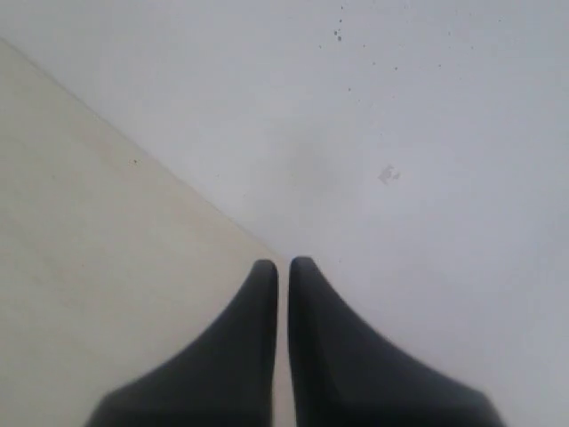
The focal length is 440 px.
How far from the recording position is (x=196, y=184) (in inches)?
27.36

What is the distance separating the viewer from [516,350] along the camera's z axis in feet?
2.786

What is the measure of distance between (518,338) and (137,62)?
0.825 meters

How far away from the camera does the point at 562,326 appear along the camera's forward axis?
2.706 ft

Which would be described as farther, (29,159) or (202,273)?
(202,273)

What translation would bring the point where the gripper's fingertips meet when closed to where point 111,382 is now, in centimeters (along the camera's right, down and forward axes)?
(-13.2, 11.2, 21.7)

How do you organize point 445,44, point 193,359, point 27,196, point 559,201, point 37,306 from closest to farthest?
point 193,359
point 37,306
point 27,196
point 445,44
point 559,201

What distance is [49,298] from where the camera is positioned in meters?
0.351

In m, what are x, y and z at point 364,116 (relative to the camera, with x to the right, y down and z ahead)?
(0.123, -0.117, 0.660)

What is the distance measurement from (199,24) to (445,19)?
33.8 cm

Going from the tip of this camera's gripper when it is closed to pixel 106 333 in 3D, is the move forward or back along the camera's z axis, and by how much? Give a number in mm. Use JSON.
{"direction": "forward", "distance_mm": 247}

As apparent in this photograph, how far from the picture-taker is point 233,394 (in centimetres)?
5.5

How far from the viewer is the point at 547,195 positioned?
0.720 metres

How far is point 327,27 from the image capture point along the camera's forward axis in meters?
0.607

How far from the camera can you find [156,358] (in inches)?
15.23

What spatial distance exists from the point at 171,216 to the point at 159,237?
6.2 cm

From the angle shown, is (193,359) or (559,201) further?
(559,201)

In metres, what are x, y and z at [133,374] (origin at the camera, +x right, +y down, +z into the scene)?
(-0.121, 0.146, 0.358)

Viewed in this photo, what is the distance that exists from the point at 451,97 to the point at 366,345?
25.51 inches

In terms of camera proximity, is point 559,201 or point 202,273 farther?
point 559,201

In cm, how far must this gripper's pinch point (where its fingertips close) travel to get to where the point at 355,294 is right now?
70.0

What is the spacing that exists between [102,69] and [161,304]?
36.1 cm

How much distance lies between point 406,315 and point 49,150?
645 millimetres

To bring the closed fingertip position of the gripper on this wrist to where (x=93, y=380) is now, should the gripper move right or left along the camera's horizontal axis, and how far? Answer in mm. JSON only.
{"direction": "left", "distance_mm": 142}

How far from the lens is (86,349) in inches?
13.47

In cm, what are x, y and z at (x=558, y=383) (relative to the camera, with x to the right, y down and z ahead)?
(55.6, 38.3, 88.9)

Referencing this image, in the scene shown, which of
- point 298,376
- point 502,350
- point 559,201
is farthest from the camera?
point 502,350
